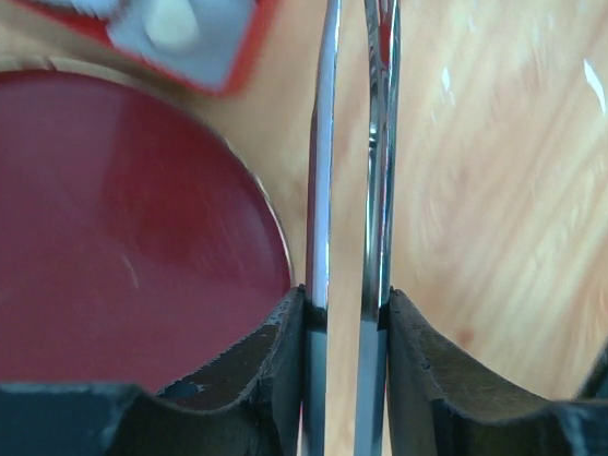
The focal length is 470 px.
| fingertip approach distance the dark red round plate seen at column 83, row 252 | 0.122 meters. |
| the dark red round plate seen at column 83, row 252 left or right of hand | Left. |
